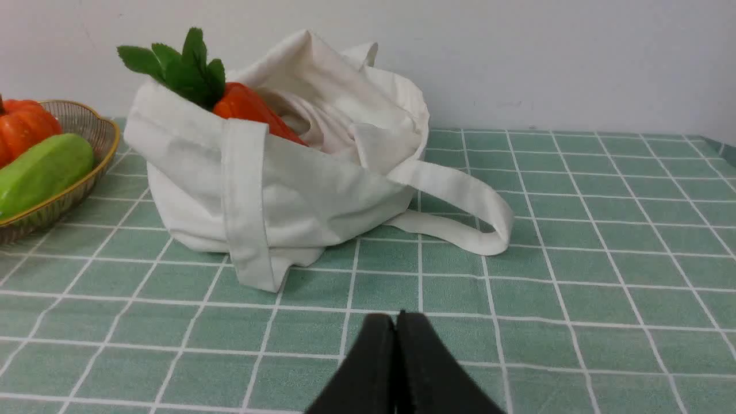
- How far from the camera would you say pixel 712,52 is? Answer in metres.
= 0.53
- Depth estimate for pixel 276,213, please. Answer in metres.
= 0.35
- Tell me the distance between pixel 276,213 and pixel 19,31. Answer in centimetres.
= 40
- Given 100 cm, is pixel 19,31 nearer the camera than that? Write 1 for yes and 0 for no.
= 1
